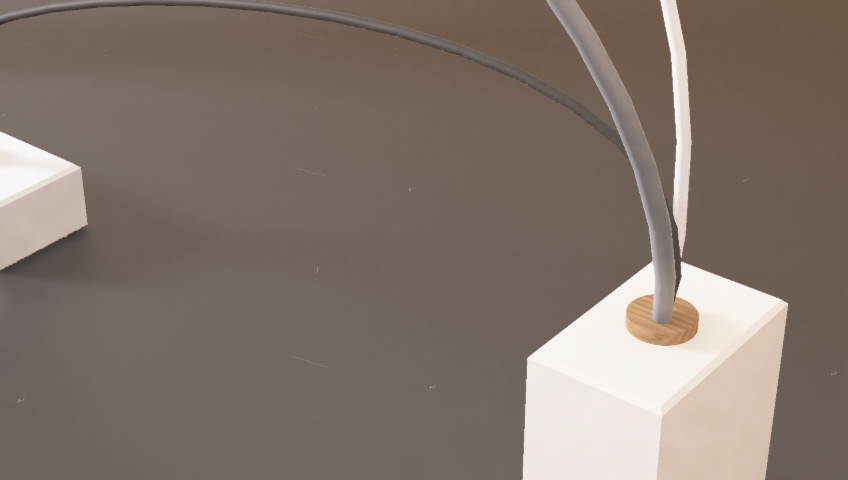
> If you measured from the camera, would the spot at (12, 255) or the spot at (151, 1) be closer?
spot at (151, 1)
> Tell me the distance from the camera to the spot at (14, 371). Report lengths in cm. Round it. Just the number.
74
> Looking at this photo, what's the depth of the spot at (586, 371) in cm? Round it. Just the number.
57
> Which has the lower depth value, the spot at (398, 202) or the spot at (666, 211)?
spot at (666, 211)
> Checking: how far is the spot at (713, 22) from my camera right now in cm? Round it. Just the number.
106
